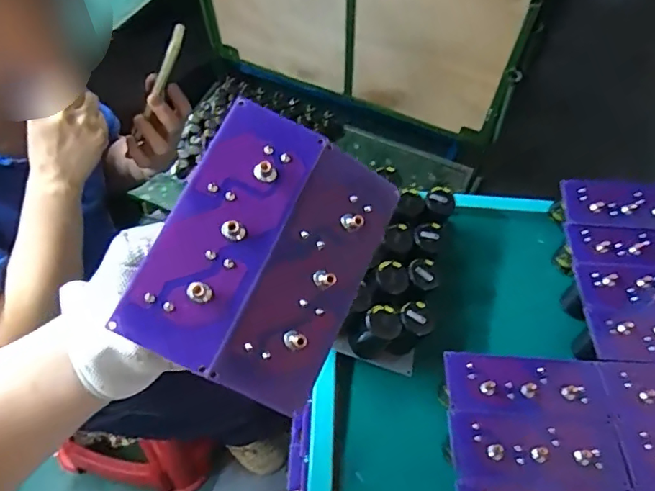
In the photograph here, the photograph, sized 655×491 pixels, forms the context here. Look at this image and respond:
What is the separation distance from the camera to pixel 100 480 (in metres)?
1.291

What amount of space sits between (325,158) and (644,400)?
374 mm

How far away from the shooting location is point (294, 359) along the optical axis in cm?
27.4

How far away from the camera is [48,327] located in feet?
1.092

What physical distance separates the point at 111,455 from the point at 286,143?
1.128 meters

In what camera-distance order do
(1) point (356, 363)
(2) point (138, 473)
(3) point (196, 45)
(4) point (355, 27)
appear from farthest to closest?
1. (3) point (196, 45)
2. (4) point (355, 27)
3. (2) point (138, 473)
4. (1) point (356, 363)

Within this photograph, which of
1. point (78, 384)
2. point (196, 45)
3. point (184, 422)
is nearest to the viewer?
point (78, 384)

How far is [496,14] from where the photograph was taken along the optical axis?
1.156 m

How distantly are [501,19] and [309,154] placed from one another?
1058mm

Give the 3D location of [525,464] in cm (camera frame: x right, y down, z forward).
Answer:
(15.6, 17.3, 41.9)

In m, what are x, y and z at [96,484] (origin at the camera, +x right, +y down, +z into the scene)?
(-0.558, 0.577, 1.283)

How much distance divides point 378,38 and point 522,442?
1.168 metres

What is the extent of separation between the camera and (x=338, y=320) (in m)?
0.282

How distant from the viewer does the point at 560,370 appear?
18.55 inches

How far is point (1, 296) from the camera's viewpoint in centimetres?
58.1

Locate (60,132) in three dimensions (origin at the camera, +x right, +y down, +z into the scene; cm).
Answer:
(-27.8, -11.8, 55.2)

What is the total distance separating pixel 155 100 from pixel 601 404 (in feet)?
1.854

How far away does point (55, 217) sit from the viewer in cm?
58.8

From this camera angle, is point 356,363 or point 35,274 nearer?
point 356,363

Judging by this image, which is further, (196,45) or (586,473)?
(196,45)

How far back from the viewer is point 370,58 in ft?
4.725

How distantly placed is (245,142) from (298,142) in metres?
0.028
